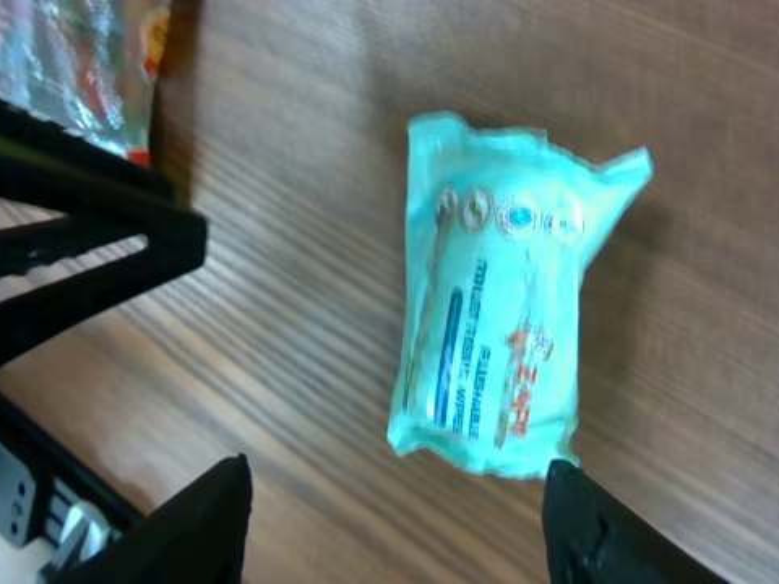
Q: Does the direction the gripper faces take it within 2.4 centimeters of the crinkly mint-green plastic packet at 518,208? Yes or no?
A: no
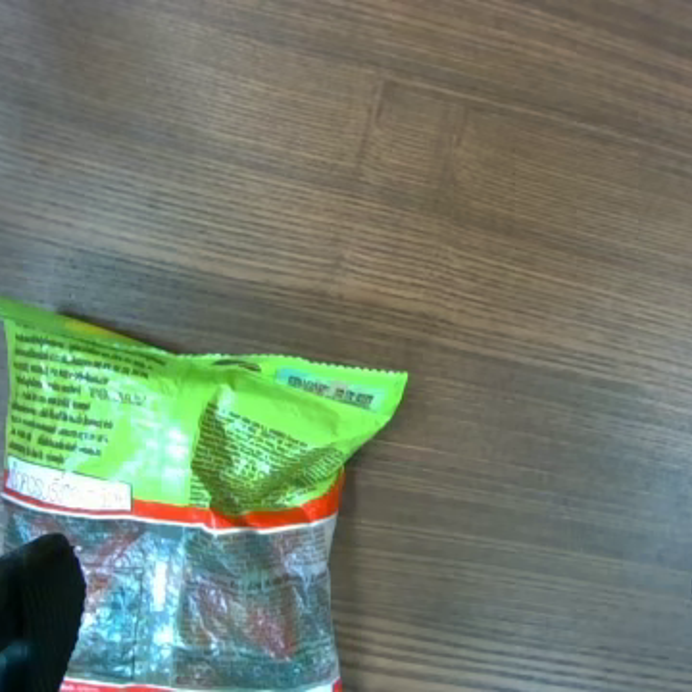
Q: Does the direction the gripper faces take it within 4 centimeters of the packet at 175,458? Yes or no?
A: no
